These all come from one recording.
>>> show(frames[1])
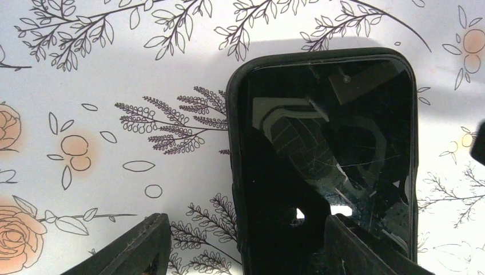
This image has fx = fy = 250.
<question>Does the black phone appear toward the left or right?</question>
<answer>right</answer>
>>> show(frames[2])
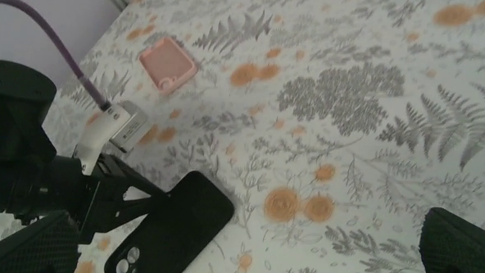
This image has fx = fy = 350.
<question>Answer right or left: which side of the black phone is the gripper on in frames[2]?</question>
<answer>right</answer>
